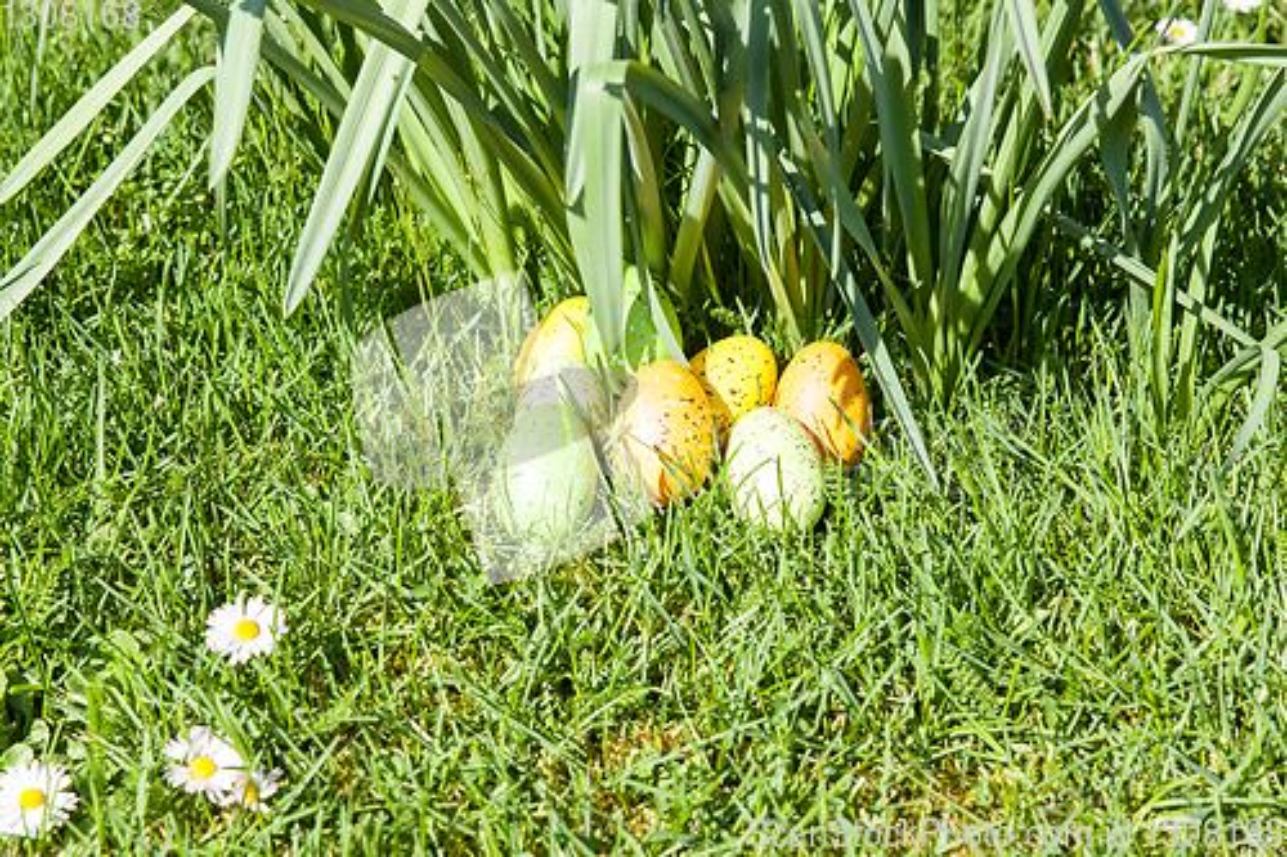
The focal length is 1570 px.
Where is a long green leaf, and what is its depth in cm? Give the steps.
Pixel: (861, 317)
Endpoints: (781, 153), (938, 485)
Apparent span = sqrt((938 - 781)**2 + (485 - 153)**2) = 367 px
Physical span ~ 13.1 cm
Depth = focal length * physical span / apparent span = 1570 * 13.1 / 367 = 56.0 cm
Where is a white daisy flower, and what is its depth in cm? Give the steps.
Pixel: (245, 629)
Endpoints: (207, 642), (284, 618)
Apparent span = sqrt((284 - 207)**2 + (642 - 618)**2) = 81 px
Physical span ~ 2.7 cm
Depth = focal length * physical span / apparent span = 1570 * 2.7 / 81 = 52.3 cm
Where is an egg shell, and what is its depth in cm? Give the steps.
Pixel: (662, 433)
Endpoints: (662, 505), (665, 361)
Apparent span = sqrt((665 - 662)**2 + (505 - 361)**2) = 144 px
Physical span ~ 5.2 cm
Depth = focal length * physical span / apparent span = 1570 * 5.2 / 144 = 56.7 cm
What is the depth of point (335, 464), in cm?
60.2
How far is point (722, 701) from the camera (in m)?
0.515
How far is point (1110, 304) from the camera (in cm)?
62.9
